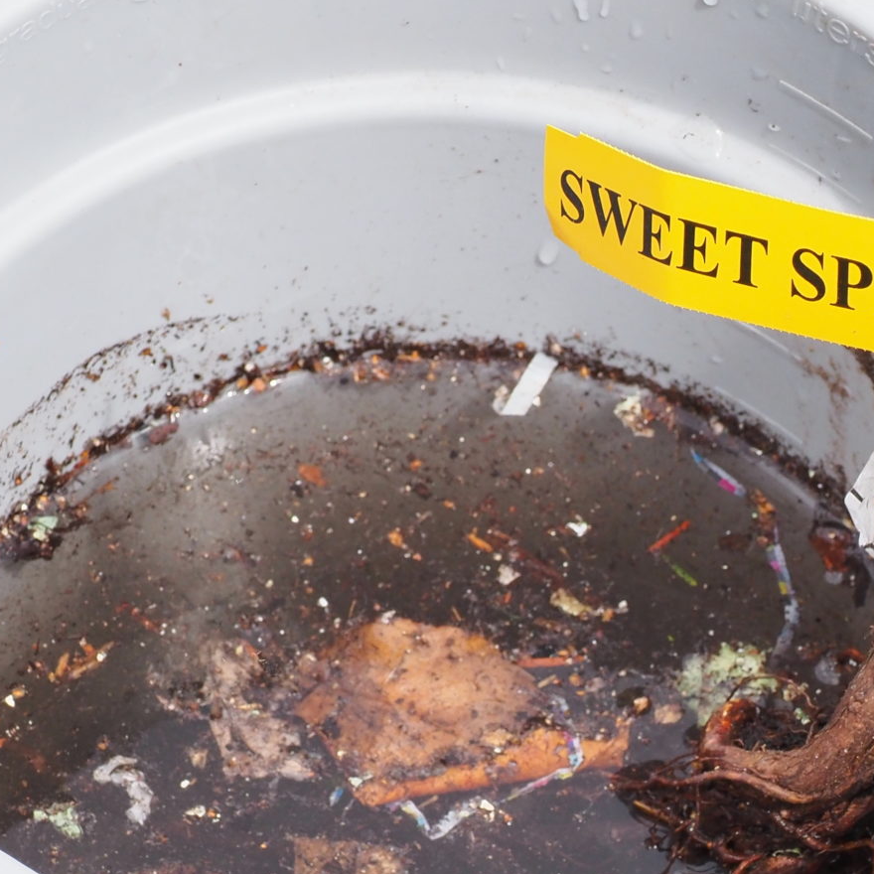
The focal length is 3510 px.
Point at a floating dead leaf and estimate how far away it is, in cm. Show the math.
Pixel: (435, 715)
Opposite edges: (303, 684), (624, 756)
Size in pixels = √((624 − 303)² + (756 − 684)²) = 329 px
True size ≈ 7.5 cm
Depth = focal length × true size / size in pixels = 3510 × 7.5 / 329 = 80.0 cm
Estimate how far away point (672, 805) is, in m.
0.777
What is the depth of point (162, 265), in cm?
79.4
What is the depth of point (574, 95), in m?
0.773
